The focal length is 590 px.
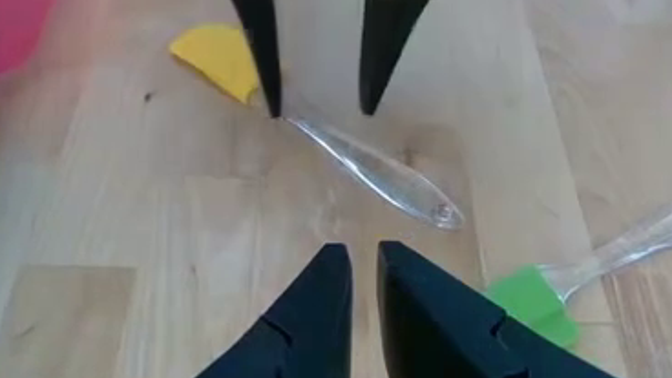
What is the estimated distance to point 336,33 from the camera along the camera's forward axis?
1.029 feet

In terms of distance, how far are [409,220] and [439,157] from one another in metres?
0.036

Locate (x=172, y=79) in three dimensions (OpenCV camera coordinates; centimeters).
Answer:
(-8.2, -5.5, 29.1)

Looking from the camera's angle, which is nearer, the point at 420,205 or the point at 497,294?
the point at 497,294

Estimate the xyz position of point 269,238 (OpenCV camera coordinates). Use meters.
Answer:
(-0.028, 0.020, 0.245)

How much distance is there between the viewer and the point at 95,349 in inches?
8.54

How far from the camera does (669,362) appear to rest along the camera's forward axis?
22.4 centimetres

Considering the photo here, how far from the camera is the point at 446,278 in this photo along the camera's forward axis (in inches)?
3.50

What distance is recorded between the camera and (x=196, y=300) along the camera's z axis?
0.751 feet

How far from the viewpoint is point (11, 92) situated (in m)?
0.283

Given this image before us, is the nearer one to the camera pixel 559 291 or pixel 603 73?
pixel 559 291

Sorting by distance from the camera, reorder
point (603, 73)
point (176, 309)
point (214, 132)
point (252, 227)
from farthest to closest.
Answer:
point (603, 73) > point (214, 132) > point (252, 227) > point (176, 309)

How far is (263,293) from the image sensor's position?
0.762 ft

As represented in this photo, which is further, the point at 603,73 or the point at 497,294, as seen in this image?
the point at 603,73

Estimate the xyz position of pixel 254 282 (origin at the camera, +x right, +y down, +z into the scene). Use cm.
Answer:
(-3.2, 3.7, 23.4)

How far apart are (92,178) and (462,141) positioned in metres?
0.169

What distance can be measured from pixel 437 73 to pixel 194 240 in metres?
0.147

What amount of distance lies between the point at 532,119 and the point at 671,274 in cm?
8.9

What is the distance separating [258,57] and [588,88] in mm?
170

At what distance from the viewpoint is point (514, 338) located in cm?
7.0

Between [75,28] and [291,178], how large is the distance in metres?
0.153

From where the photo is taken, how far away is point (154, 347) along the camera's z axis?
0.716 ft

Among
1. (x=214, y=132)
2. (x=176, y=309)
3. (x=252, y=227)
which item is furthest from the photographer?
(x=214, y=132)
